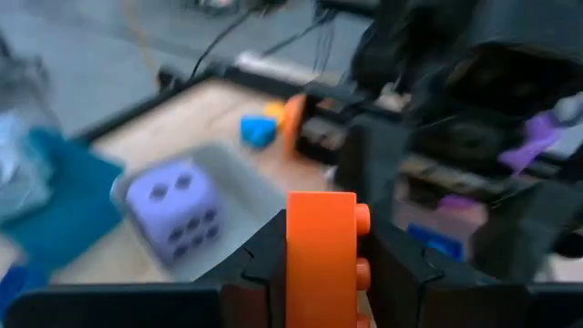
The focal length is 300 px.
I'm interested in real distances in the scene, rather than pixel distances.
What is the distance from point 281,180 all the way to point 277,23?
3903 mm

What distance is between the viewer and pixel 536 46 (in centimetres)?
12.0

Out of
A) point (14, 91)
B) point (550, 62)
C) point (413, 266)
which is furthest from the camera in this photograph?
point (14, 91)

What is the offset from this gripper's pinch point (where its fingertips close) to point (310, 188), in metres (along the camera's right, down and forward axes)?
(0.014, 0.013, 0.333)

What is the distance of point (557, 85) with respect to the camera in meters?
0.131

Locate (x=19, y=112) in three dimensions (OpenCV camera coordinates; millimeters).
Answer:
(-1869, -371, 1989)

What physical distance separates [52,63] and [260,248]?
340.8cm

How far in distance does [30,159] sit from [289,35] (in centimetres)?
351.5

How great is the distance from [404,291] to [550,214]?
116mm

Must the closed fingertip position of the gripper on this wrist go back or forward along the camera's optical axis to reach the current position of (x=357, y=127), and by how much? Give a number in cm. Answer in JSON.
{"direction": "forward", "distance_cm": 4.0}

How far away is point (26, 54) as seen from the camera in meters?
2.652

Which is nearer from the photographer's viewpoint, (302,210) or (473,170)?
(302,210)

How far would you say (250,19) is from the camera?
3.867 meters

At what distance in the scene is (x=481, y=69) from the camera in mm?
139

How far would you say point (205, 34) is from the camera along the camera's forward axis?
339.5 centimetres

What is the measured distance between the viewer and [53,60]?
260.5cm

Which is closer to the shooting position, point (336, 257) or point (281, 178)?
point (336, 257)

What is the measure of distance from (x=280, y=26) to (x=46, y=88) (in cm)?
257.3

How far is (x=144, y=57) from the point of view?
2.783 m

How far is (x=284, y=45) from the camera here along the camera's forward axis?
3.288m

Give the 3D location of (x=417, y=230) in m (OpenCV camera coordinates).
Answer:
(0.150, 0.077, 0.357)

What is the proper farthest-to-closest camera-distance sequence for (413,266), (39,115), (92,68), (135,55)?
(135,55), (92,68), (39,115), (413,266)

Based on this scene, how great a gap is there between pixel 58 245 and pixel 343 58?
10.155 ft

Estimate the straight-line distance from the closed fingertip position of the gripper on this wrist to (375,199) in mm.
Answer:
41

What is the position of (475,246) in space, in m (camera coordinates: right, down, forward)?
(0.103, 0.045, 0.166)

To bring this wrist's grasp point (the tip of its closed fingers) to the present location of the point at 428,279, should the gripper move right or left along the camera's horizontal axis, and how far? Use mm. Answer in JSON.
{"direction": "right", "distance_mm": 17}

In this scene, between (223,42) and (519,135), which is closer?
(519,135)
